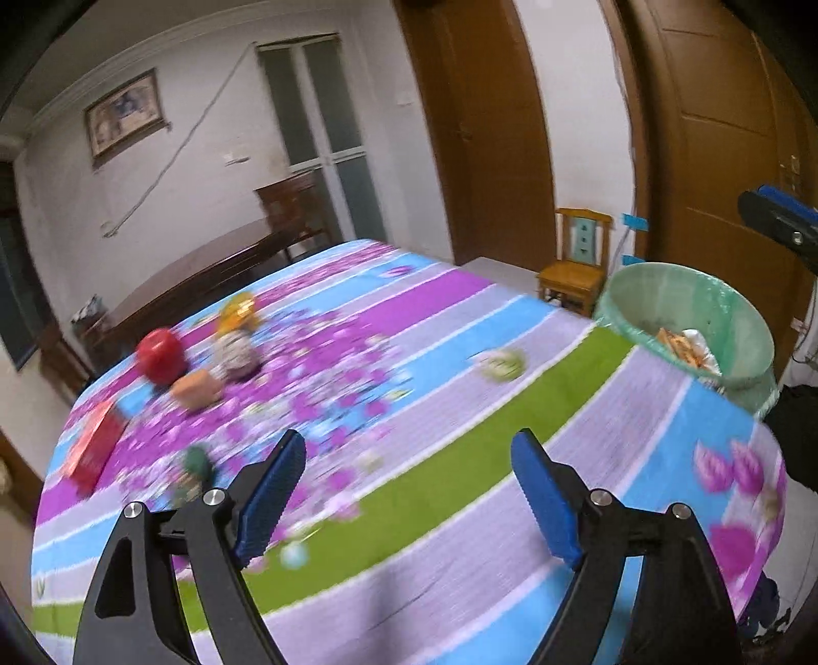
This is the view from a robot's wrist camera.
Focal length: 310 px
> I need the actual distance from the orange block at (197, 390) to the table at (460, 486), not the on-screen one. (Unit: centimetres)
About 27.4 centimetres
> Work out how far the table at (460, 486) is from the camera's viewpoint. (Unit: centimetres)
About 16.8 centimetres
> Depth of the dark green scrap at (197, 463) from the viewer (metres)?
About 0.191 metres
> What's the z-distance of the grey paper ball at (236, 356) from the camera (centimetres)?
About 30.1 centimetres
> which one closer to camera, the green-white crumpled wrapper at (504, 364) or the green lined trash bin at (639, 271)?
The green-white crumpled wrapper
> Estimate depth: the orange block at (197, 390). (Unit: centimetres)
About 27.3 centimetres
